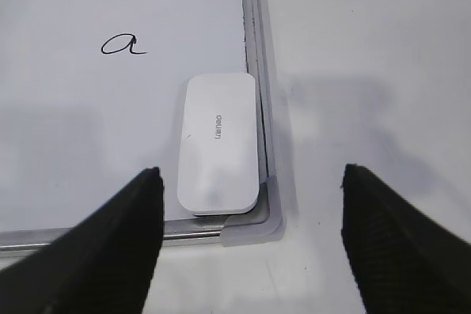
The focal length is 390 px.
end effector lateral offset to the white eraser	0.023 m left
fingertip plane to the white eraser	0.176 m
